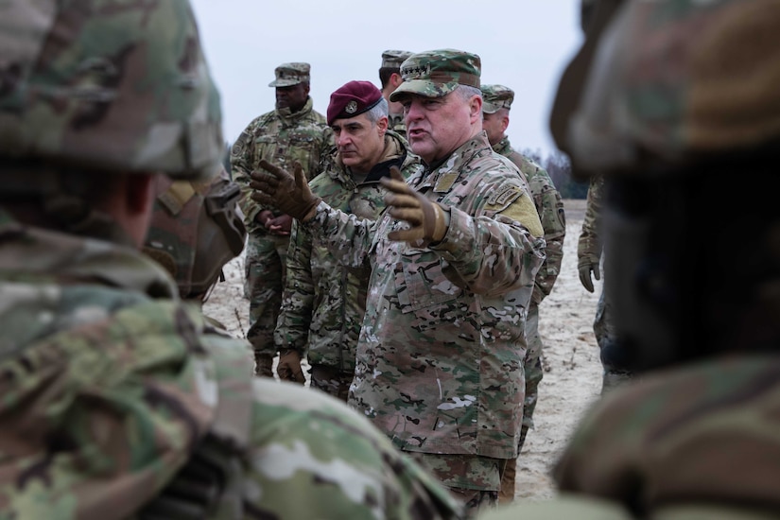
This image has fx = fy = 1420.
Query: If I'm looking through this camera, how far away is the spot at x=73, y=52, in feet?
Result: 7.5 ft.
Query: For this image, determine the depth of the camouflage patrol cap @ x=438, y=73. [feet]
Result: 13.4 ft.
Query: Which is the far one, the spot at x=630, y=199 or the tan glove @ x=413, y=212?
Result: The tan glove @ x=413, y=212.
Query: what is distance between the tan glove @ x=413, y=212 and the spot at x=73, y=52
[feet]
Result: 4.5 ft.
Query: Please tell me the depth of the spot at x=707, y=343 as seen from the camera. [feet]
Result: 6.9 ft.
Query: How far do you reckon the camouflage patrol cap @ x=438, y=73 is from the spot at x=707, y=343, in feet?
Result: 6.9 ft.
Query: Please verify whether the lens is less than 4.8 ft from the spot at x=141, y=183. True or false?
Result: False.
